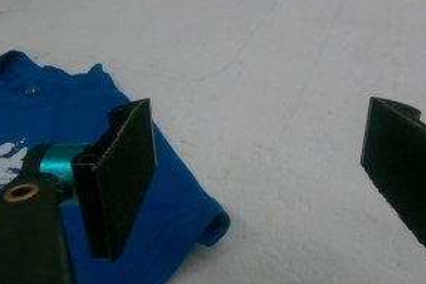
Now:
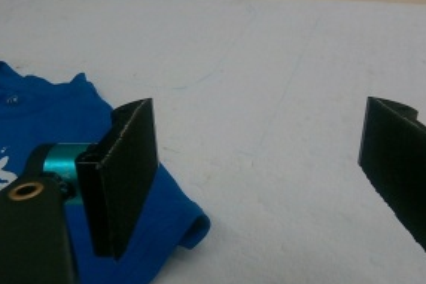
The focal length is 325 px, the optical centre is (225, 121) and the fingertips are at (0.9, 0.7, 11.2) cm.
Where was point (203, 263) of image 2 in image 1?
[222, 261]
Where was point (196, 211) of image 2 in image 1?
[215, 208]
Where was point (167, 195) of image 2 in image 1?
[186, 190]
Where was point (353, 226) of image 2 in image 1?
[379, 227]
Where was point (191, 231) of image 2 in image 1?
[210, 228]
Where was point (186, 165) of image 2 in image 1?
[205, 159]
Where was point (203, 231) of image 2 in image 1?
[223, 228]
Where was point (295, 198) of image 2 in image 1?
[317, 196]
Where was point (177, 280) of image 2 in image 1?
[196, 278]
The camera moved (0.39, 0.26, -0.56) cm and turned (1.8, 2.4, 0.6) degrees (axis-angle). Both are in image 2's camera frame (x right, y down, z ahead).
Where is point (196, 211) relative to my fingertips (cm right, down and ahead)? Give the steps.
Match in image 1: (215, 208)
Lens distortion: small
Without the rotation = (215, 208) rotated by (-1.8, -2.4, -0.6) degrees = (202, 219)
Parallax in y = 219 - 211 = 8 px, too small to triangulate
Depth ≈ 16.6 cm
Right of the camera = (x - centre x) × depth / focal length = (196 - 225) × 16.6 / 325 = -1.5 cm
Down from the camera = (y - centre y) × depth / focal length = (211 - 121) × 16.6 / 325 = 4.6 cm
From the fingertips = (right, down, depth) - fingertips = (-1.5, 4.6, 16.6) - (0.9, 0.7, 11.2) = (-2.4, 3.9, 5.4) cm
Would the fingertips close on that exact spot? no
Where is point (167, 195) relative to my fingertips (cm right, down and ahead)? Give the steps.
Match in image 1: (186, 190)
Lens distortion: small
Without the rotation = (186, 190) rotated by (-1.8, -2.4, -0.6) degrees = (173, 202)
Parallax in y = 202 - 195 = 7 px, too small to triangulate
Depth ≈ 18.9 cm
Right of the camera = (x - centre x) × depth / focal length = (167 - 225) × 18.9 / 325 = -3.4 cm
Down from the camera = (y - centre y) × depth / focal length = (195 - 121) × 18.9 / 325 = 4.3 cm
From the fingertips = (right, down, depth) - fingertips = (-3.4, 4.3, 18.9) - (0.9, 0.7, 11.2) = (-4.3, 3.6, 7.7) cm
Would the fingertips close on that exact spot? no
